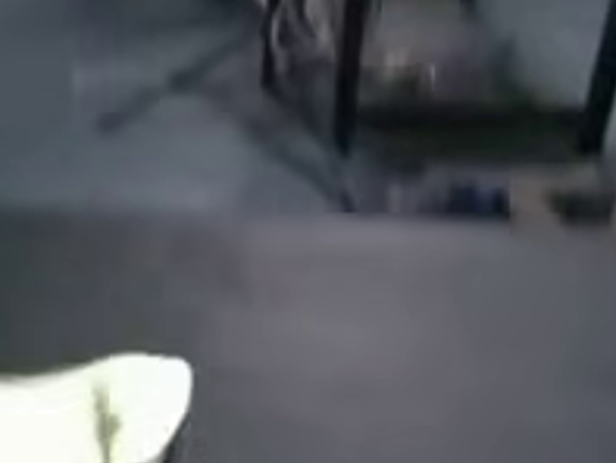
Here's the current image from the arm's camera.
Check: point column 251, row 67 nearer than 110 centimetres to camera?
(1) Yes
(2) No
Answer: 2
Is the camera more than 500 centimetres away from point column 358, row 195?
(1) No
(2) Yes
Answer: 1
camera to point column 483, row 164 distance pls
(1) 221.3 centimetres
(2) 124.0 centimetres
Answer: 1
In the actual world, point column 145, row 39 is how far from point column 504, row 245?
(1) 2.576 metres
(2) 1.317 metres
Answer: 1
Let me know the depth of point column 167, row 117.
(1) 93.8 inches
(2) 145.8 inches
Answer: 1
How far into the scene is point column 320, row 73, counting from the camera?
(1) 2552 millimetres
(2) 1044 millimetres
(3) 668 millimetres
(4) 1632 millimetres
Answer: 1
